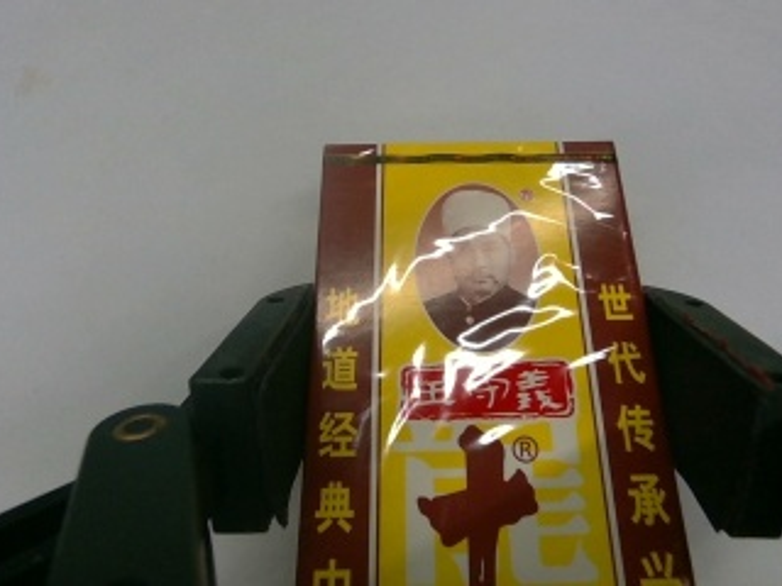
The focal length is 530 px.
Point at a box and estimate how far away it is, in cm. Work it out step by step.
Location: (487, 470)
Opposite edges: (314, 363), (651, 363)
Size in pixels = 651 - 314 = 337 px
Physical size ~ 5.0 cm
Distance from the camera = focal length * physical size / size in pixels = 530 * 5.0 / 337 = 7.9 cm
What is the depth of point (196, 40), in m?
0.148
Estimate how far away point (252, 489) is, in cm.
6.6
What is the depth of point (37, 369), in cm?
11.2
